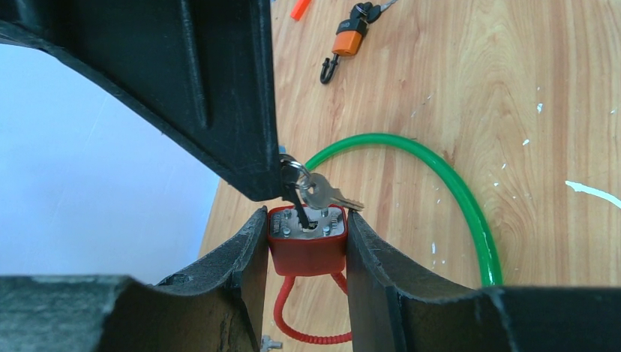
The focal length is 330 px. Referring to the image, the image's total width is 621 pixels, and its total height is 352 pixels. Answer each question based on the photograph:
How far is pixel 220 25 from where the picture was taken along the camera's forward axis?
0.101 meters

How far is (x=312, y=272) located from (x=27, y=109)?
59.8 centimetres

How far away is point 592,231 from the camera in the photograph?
179 mm

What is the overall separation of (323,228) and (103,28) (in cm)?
9.8

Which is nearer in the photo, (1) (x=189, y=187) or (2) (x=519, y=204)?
(2) (x=519, y=204)

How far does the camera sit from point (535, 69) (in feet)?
0.773

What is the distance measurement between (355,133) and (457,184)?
0.503ft

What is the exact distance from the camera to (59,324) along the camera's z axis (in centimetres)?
3.1

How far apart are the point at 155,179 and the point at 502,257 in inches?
22.97

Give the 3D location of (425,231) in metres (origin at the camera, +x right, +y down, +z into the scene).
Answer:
(0.093, 0.045, 0.261)

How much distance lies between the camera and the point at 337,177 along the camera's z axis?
1.225 feet

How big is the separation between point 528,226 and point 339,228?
0.486 ft

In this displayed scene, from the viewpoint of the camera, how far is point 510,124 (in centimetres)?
23.7

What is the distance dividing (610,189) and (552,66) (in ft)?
0.322

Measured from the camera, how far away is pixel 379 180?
0.320 m

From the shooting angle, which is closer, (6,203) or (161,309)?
(161,309)

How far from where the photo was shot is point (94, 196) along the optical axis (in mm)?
552

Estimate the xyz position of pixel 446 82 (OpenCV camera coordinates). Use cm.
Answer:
(12.5, -8.6, 29.6)

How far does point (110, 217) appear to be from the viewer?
1.848 ft

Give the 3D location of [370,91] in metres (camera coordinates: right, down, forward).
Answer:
(0.070, -0.099, 0.380)

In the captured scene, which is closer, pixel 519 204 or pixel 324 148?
pixel 519 204

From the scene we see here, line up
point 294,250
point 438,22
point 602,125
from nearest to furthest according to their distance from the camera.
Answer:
point 294,250, point 602,125, point 438,22

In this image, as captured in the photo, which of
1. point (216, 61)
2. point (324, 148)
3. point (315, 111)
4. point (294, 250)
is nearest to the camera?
point (216, 61)
